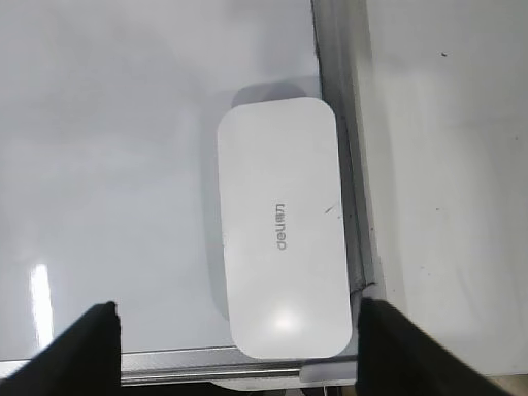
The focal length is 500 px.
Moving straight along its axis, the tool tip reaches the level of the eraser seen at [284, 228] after 138 mm.
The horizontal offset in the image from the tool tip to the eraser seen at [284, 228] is 27 mm right.
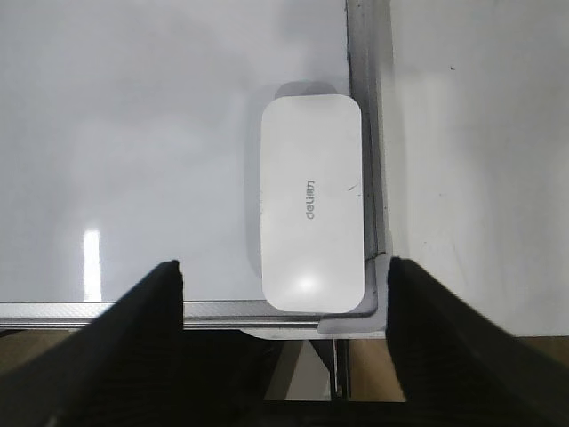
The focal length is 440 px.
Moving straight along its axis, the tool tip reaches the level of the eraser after 134 mm.
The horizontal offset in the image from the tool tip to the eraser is 20 mm right.
